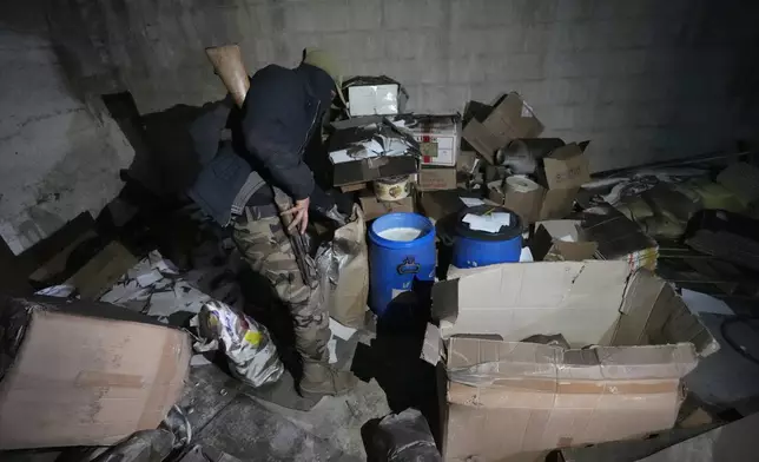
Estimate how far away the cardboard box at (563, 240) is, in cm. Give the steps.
Endpoints: (528, 244), (596, 243)
Actual size ≈ 34.1 cm
Size in the image = √((596 - 528)² + (244 - 243)²) = 68 px
Focal length ≈ 450 px
Depth = focal length · actual size / size in the image = 450 · 34.1 / 68 = 225.7 cm
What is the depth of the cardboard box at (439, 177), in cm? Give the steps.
Endpoints: (417, 179), (457, 179)
Actual size ≈ 23.6 cm
Size in the image = 457 - 417 = 40 px
Depth = focal length · actual size / size in the image = 450 · 23.6 / 40 = 265.5 cm
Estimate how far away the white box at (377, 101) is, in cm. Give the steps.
Endpoints: (348, 101), (400, 98)
Actual size ≈ 32.9 cm
Size in the image = √((400 - 348)² + (101 - 98)²) = 52 px
Depth = focal length · actual size / size in the image = 450 · 32.9 / 52 = 284.7 cm
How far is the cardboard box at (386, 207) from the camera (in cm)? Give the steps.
Endpoints: (360, 207), (412, 196)
Actual size ≈ 28.5 cm
Size in the image = √((412 - 360)² + (207 - 196)²) = 53 px
Depth = focal length · actual size / size in the image = 450 · 28.5 / 53 = 242.0 cm
